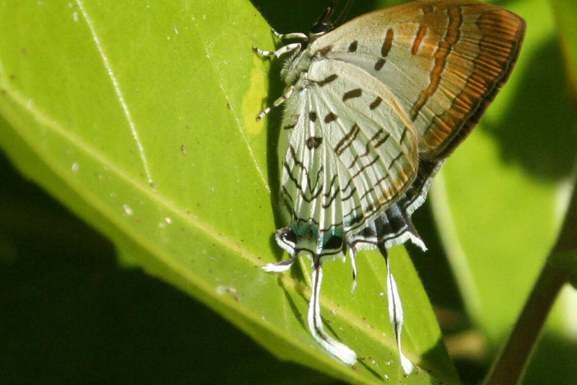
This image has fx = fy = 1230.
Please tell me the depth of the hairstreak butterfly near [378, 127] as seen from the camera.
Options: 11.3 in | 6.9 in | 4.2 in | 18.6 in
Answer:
4.2 in
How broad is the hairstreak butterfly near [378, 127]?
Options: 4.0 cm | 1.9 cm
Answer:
1.9 cm
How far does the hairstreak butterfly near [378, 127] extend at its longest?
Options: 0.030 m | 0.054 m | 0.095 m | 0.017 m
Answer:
0.030 m
